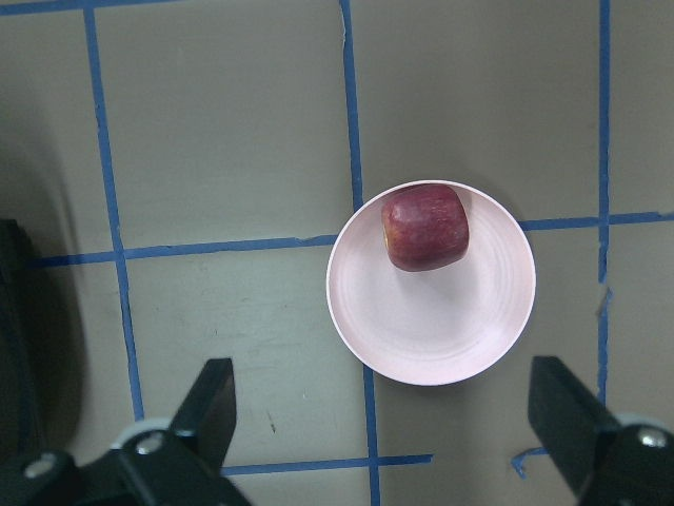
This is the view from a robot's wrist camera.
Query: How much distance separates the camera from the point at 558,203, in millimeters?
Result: About 483 mm
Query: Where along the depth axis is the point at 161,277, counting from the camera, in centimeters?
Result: About 49.3 cm
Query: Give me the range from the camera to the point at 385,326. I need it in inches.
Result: About 19.3 in
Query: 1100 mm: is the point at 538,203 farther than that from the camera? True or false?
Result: False
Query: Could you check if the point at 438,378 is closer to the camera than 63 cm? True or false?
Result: True
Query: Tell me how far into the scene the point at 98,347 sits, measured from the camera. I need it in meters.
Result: About 0.502 m
